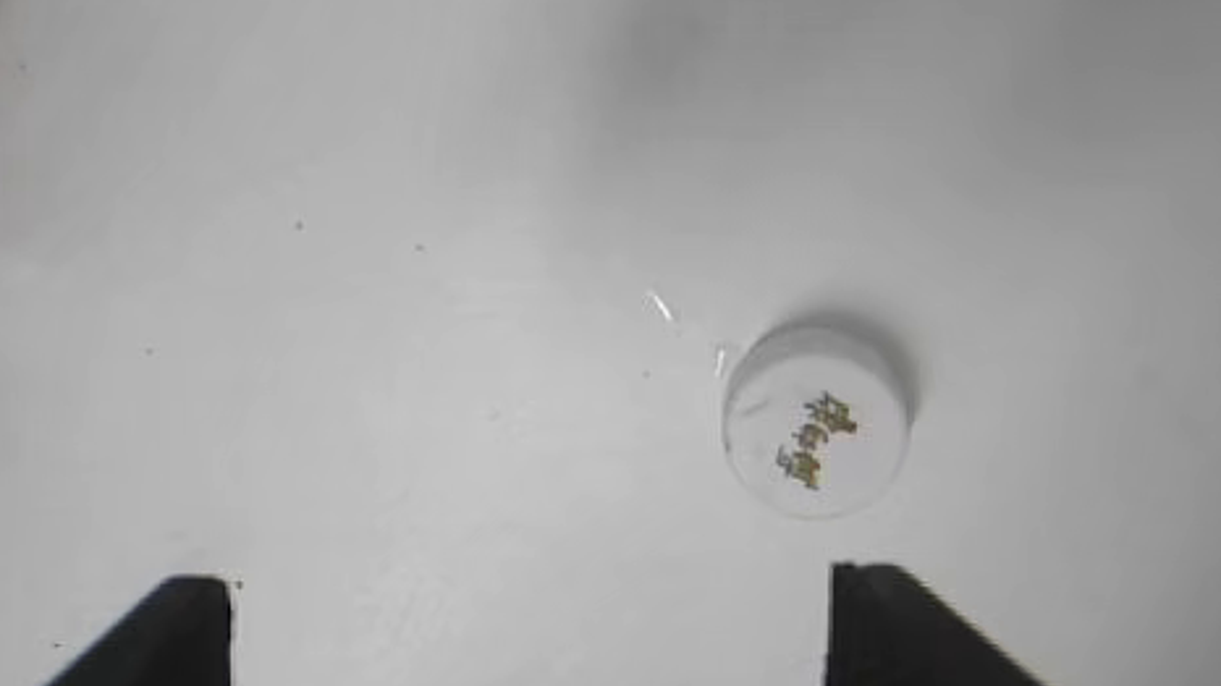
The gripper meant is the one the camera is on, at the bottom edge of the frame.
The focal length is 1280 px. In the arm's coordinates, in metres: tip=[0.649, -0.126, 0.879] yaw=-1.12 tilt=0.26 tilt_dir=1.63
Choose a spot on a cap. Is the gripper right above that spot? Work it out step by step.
Cap: at (818, 425)
Where the gripper would land: (663, 358)
Gap right in the picture ~ 0.026 m
Gap up in the picture ~ -0.006 m
Picture right, in the arm's axes = (cos(yaw), sin(yaw)) = (cos(-1.12), sin(-1.12)) = (0.436, -0.900)
Picture up, in the arm's axes = (-sin(yaw), cos(yaw)) = (0.900, 0.436)
Move = gap right * picture right + gap up * picture up = 0.026 * (0.436, -0.900) + (-0.006) * (0.900, 0.436) = (0.006, -0.026) m
New position = tip + move = (0.649, -0.126) + (0.006, -0.026) = (0.655, -0.152) m
Length of the move = sqrt(0.006**2 + (-0.026)**2) = 0.027 m
Lined up (within 0.02 m)? 0.027 >= 0.02, so no
